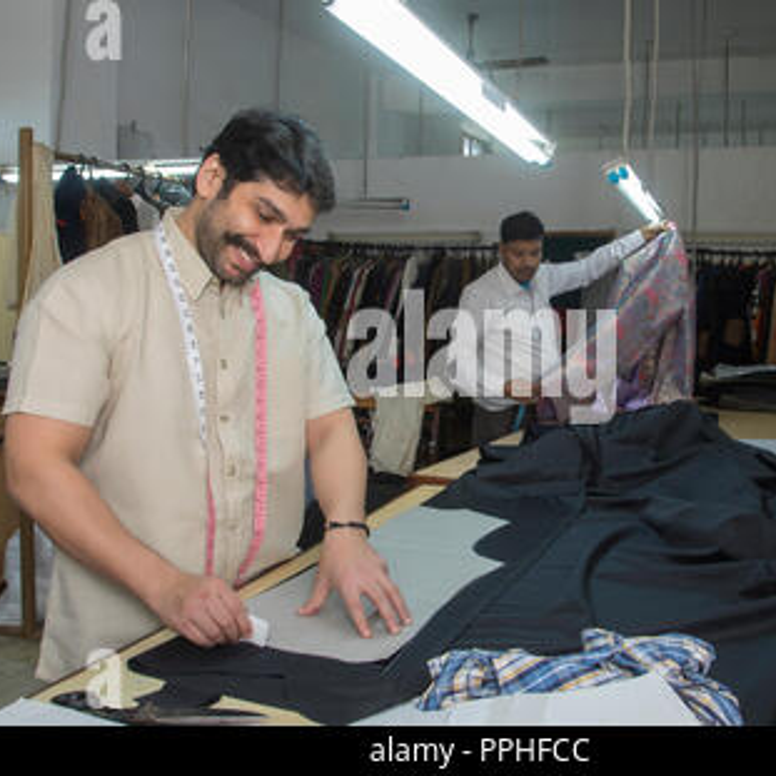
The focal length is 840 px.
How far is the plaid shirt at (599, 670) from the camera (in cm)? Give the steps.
Opposite edges: (416, 700), (743, 717)
Actual size ~ 38.2 cm
Size in the image = sqrt((743 - 416)**2 + (717 - 700)**2) = 327 px
Depth = focal length * actual size / size in the image = 840 * 38.2 / 327 = 98.1 cm
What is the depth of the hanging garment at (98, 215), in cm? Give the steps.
Opposite edges: (88, 186), (95, 249)
Actual size ~ 30.2 cm
Size in the image = sqrt((95 - 88)**2 + (249 - 186)**2) = 63 px
Depth = focal length * actual size / size in the image = 840 * 30.2 / 63 = 402.7 cm
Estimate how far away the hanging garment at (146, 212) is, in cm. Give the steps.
Opposite edges: (137, 193), (146, 230)
Actual size ~ 19.9 cm
Size in the image = sqrt((146 - 137)**2 + (230 - 193)**2) = 38 px
Depth = focal length * actual size / size in the image = 840 * 19.9 / 38 = 439.9 cm
